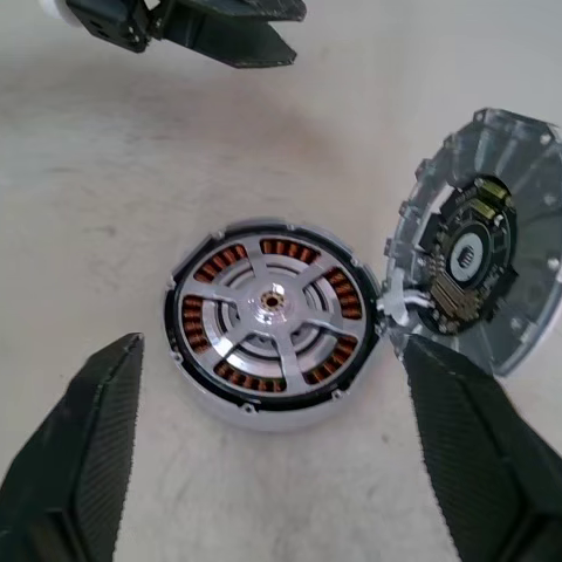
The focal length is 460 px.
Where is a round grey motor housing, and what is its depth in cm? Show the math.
Pixel: (254, 415)
Edges: (173, 273), (362, 372)
Size in the image = √((362 − 173)² + (372 − 273)²) = 213 px
Physical size ≈ 8.6 cm
Distance from the camera = focal length × physical size ÷ size in the image = 460 × 8.6 ÷ 213 = 18.6 cm
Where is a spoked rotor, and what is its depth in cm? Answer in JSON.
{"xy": [269, 306], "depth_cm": 18.7}
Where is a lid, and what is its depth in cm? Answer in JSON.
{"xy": [482, 252], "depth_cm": 13.7}
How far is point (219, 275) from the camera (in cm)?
19.6
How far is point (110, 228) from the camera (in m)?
0.247
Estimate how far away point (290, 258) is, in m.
0.201
